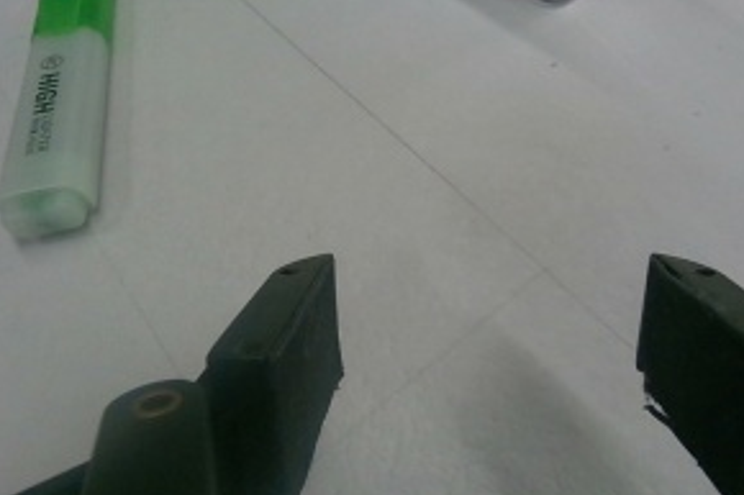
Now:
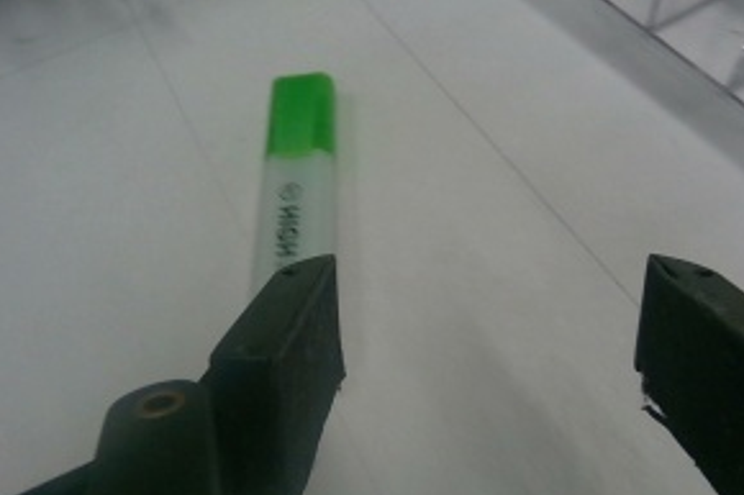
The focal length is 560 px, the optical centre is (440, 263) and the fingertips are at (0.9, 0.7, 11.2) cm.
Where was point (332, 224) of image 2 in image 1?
[101, 103]
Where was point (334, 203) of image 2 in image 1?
[107, 88]
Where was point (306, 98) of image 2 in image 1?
out of view
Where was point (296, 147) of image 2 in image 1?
[61, 25]
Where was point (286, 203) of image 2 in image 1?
[46, 72]
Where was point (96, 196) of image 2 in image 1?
out of view
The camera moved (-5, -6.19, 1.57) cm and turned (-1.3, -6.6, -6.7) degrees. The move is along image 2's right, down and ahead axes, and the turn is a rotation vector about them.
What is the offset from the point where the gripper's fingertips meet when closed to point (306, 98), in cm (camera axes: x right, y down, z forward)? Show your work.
Same point in image 1: out of view, so can't triangulate
Depth ≈ 20.1 cm
Right of the camera = (x - centre x) × depth / focal length = (306 - 440) × 20.1 / 560 = -4.8 cm
Down from the camera = (y - centre y) × depth / focal length = (98 - 263) × 20.1 / 560 = -5.9 cm
Offset = (right, down, depth) - fingertips = (-4.8, -5.9, 20.1) - (0.9, 0.7, 11.2) = (-5.7, -6.6, 8.9) cm
Between the fingers? no
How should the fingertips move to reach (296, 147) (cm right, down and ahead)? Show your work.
Same point in image 1: (61, 25)
Lens distortion: small
Without the rotation = (61, 25) rotated by (1.3, 6.6, 6.7) degrees = (174, -11)
Disparity in y = -11 - 147 = -158 px
Pixels from centre = -11 - 263 = -274 px
Depth = (focal length × move down - pixels from centre × move ahead) / disparity = (560 × (-6.19) - (-274) × 1.57) / (-158) = (-3466.4 - (-430.18)) / (-158) = -3036.22 / (-158) = 19.2 cm
Right of the camera = (x - centre x) × depth / focal length = (296 - 440) × 19.2 / 560 = -4.9 cm
Down from the camera = (y - centre y) × depth / focal length = (147 - 263) × 19.2 / 560 = -4.0 cm
Offset = (right, down, depth) - fingertips = (-4.9, -4.0, 19.2) - (0.9, 0.7, 11.2) = (-5.8, -4.7, 8.0) cm
Between the fingers? no
